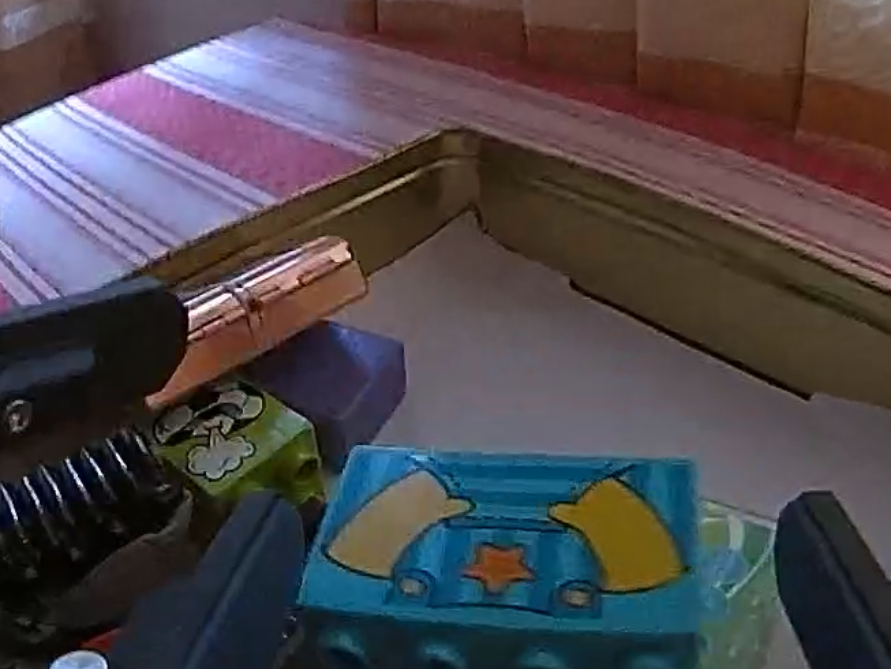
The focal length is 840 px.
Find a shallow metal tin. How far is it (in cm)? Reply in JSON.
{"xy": [741, 284], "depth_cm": 24.1}
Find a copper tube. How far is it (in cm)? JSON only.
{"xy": [268, 307], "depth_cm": 20.1}
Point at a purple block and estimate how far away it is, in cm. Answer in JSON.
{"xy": [360, 366], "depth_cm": 22.0}
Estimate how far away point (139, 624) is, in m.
0.080
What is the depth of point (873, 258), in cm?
32.0
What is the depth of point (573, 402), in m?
0.239
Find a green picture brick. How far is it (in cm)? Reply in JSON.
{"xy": [238, 436], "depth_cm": 18.0}
